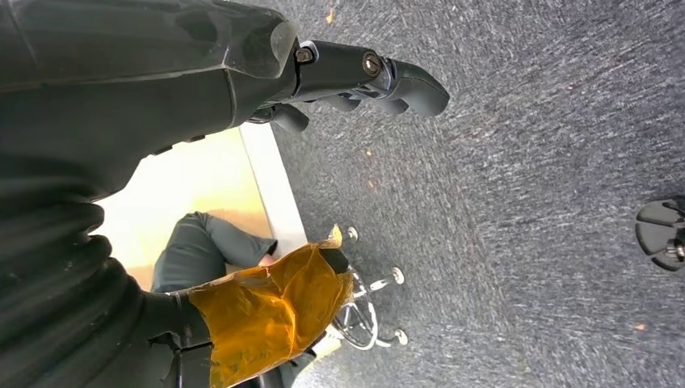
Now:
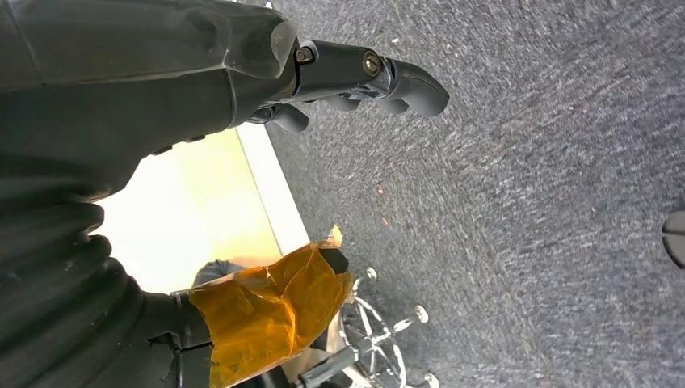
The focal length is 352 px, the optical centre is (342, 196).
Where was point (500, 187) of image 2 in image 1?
[488, 160]
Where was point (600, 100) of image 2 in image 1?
[600, 83]
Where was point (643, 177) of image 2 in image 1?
[628, 164]
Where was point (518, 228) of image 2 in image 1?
[500, 202]
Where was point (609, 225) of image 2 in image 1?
[587, 208]
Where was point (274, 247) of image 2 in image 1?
[257, 202]
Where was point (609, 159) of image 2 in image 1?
[599, 144]
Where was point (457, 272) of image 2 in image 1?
[436, 239]
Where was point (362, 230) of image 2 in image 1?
[346, 191]
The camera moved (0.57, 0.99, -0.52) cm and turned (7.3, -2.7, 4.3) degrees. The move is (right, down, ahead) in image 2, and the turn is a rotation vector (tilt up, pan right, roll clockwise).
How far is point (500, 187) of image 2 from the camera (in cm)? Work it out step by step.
In image 1: (488, 160)
Lens distortion: small
With the camera's turn undone = (488, 160) rotated by (-7.3, 2.7, -4.3) degrees = (505, 193)
Shift in y = 193 - 187 = 6 px, too small to triangulate
Depth ≈ 55.6 cm
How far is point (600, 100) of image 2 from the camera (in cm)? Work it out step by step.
In image 1: (600, 83)
Lens distortion: small
With the camera's turn undone = (600, 83) rotated by (-7.3, 2.7, -4.3) degrees = (609, 108)
Shift in x = 609 - 600 = 9 px, too small to triangulate
Depth ≈ 41.8 cm
